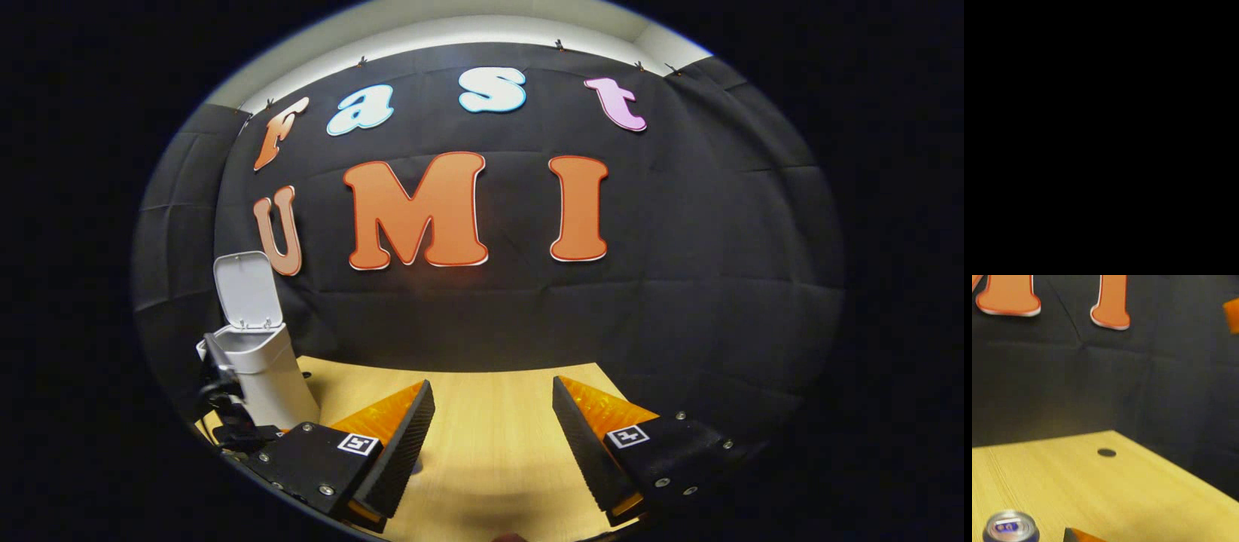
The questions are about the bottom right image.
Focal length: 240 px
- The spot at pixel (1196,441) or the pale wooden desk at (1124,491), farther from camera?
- The spot at pixel (1196,441).
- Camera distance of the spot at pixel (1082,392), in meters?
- About 0.677 meters.
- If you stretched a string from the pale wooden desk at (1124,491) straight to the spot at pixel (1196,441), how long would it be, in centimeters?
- About 67.4 centimeters.
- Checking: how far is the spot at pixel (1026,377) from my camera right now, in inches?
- About 22.2 inches.
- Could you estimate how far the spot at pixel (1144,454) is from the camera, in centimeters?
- About 72.4 centimeters.
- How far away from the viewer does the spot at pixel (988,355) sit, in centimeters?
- About 48.4 centimeters.
